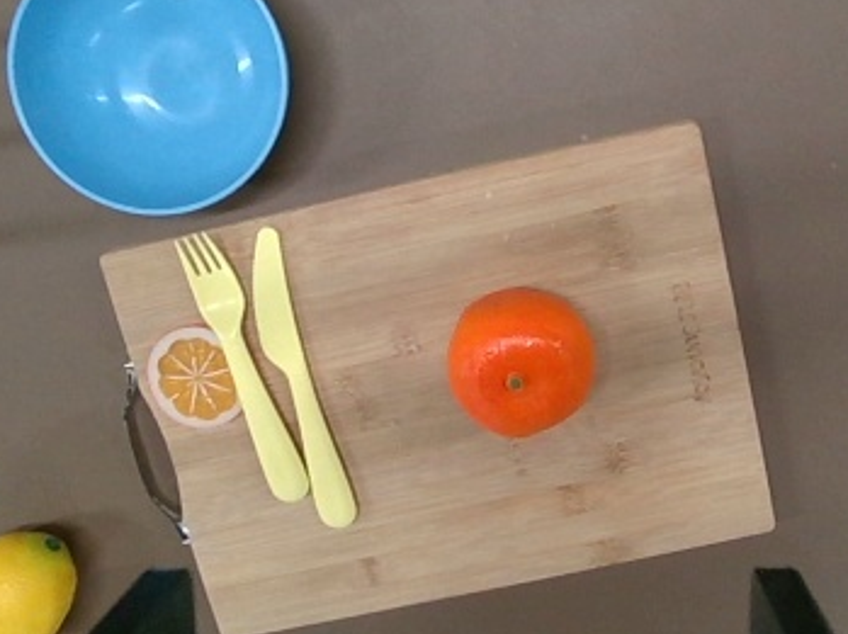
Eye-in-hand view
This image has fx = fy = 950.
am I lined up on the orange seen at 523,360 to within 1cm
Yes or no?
no

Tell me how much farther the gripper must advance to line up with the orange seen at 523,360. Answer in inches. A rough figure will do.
11in

